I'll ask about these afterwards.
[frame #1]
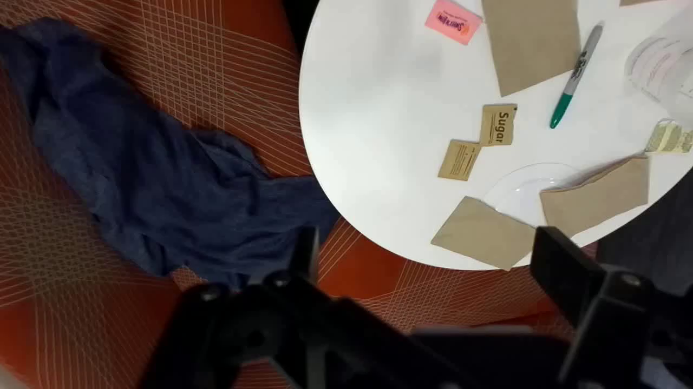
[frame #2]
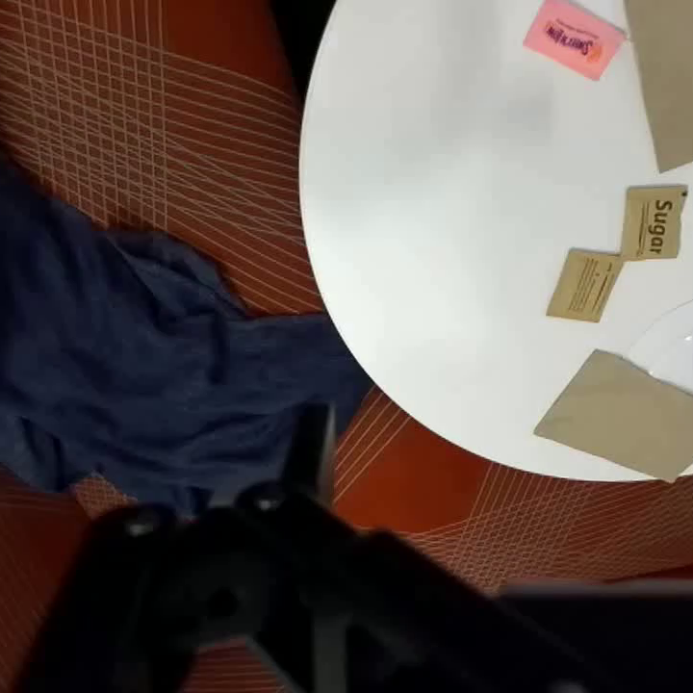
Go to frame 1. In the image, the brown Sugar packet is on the right.
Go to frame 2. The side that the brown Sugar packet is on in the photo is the right.
